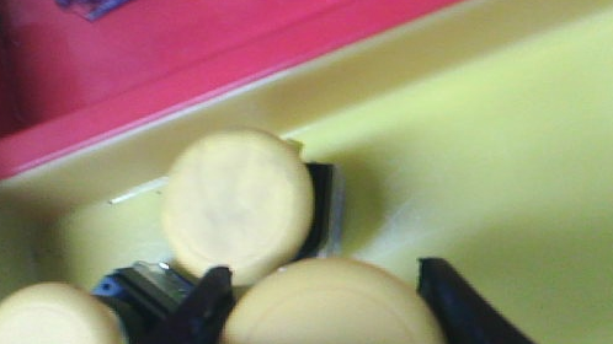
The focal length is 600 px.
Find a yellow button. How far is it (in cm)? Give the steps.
Position in the image: (236, 208)
Edge pixels: (165, 189), (310, 220)
Size in pixels = √((310 − 165)² + (220 − 189)²) = 148 px
Actual size ≈ 3.6 cm
Distance = focal length × actual size ÷ size in pixels = 600 × 3.6 ÷ 148 = 14.6 cm
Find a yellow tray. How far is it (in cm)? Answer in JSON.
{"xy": [524, 135], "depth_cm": 21.2}
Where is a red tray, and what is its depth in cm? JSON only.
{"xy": [35, 82], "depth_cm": 24.5}
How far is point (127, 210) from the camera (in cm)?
23.1
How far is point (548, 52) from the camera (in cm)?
21.6
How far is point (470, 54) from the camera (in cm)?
21.6
